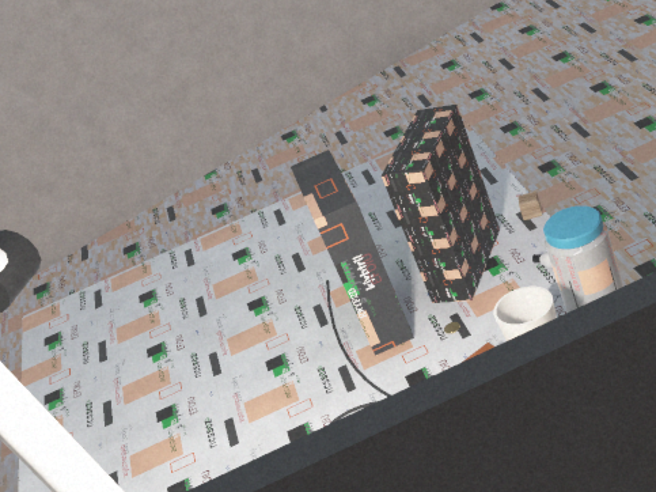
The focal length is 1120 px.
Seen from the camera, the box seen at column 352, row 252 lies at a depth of 1.39 m.
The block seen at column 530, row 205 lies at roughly 1.58 m from the camera.
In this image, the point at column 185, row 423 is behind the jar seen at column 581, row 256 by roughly 0.24 m.
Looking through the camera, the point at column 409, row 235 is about 1.45 m away.
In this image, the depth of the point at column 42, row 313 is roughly 1.90 m.
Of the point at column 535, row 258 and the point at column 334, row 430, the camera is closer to the point at column 334, row 430.
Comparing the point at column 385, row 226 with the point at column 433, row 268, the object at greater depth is the point at column 385, row 226.
